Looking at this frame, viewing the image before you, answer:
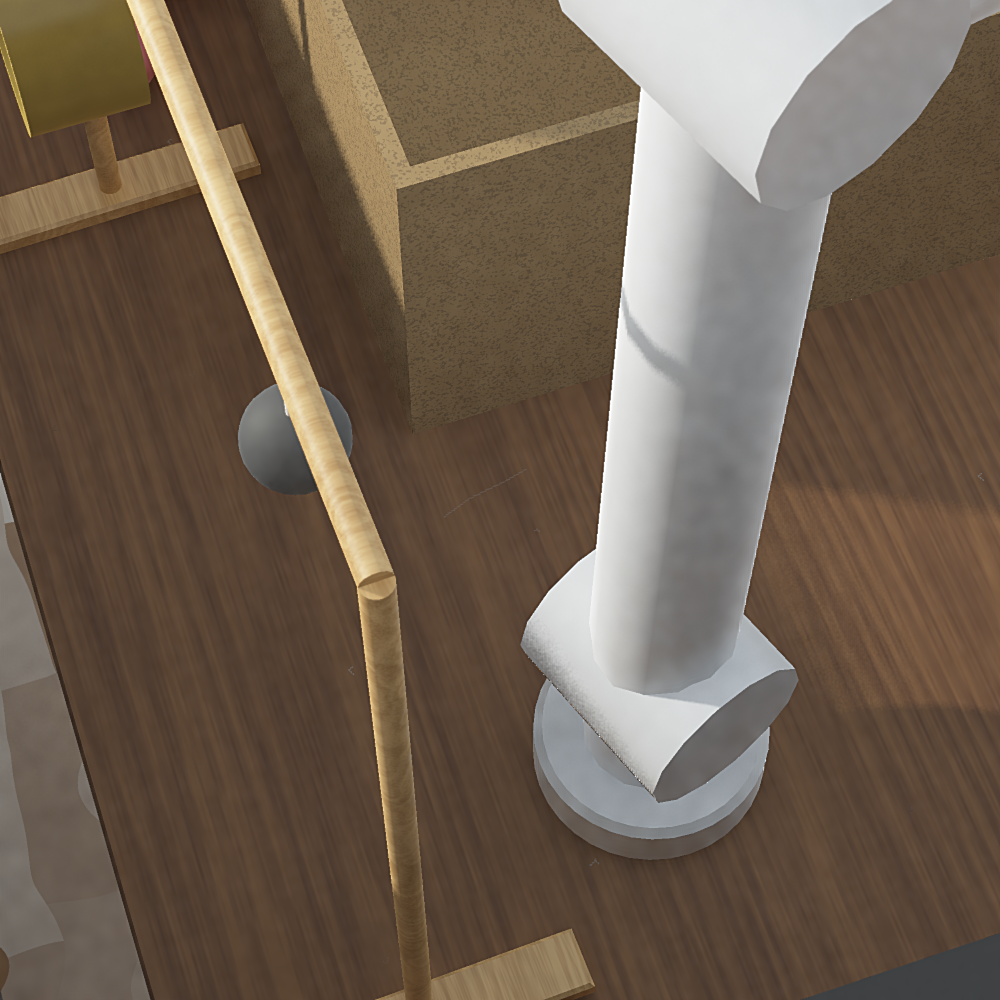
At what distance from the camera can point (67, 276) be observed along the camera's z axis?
1.423 meters

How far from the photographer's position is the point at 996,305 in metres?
1.412

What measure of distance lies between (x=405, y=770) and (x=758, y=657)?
0.260 metres

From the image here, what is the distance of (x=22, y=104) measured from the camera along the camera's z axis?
100.6cm

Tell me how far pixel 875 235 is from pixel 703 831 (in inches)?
12.99

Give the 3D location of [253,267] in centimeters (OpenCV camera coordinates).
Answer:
(-8.1, -7.6, 87.4)

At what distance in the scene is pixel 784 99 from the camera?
74.9 cm

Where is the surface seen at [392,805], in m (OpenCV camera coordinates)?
(-0.039, 0.112, 0.974)

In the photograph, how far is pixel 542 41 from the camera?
4.897 ft

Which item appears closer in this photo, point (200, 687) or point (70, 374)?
point (200, 687)

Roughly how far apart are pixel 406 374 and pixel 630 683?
252mm

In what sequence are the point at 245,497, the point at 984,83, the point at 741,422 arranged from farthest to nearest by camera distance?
the point at 245,497 → the point at 984,83 → the point at 741,422

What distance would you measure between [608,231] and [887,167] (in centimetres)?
14.8

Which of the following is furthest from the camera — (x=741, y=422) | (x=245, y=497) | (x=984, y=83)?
(x=245, y=497)

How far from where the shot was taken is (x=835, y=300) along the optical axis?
4.622 feet

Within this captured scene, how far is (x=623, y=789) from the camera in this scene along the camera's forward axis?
1245 millimetres

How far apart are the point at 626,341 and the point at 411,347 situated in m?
0.371

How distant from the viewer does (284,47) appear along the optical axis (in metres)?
1.406

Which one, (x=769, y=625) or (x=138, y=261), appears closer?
(x=769, y=625)

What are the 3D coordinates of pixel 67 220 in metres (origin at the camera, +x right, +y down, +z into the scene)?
(-0.232, -0.150, 1.427)

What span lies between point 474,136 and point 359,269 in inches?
4.96

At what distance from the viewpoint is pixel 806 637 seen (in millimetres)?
1320
